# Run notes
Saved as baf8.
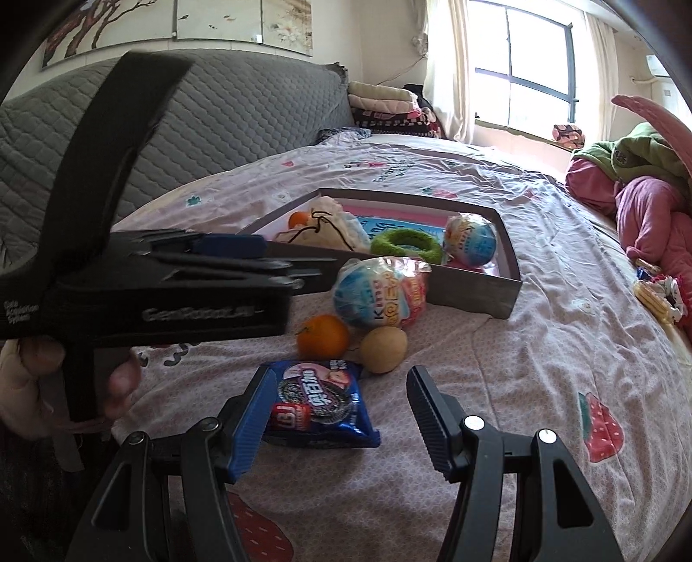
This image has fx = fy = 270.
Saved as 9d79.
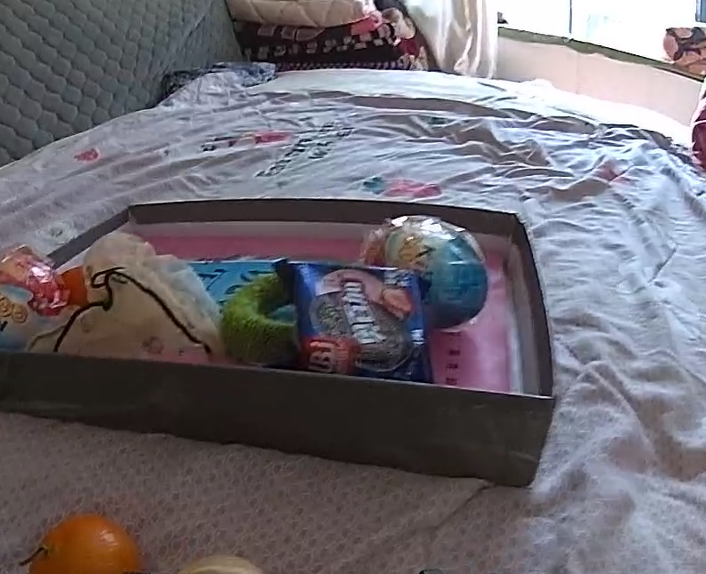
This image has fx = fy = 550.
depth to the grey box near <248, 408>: 19.4 cm.
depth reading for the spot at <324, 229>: 40.0 cm.
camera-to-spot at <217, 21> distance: 173.3 cm.
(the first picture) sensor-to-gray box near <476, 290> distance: 20.0 cm.
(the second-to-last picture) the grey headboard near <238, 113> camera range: 78.6 cm.
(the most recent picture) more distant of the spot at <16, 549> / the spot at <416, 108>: The spot at <416, 108>.
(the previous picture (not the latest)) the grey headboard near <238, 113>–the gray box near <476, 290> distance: 107.5 cm.
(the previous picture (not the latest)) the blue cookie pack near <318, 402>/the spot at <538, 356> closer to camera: The blue cookie pack near <318, 402>.
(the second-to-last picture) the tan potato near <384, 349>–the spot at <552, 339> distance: 15.8 cm.
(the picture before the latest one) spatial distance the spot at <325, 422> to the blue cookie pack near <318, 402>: 1.2 cm.
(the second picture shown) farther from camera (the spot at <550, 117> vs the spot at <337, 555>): The spot at <550, 117>.
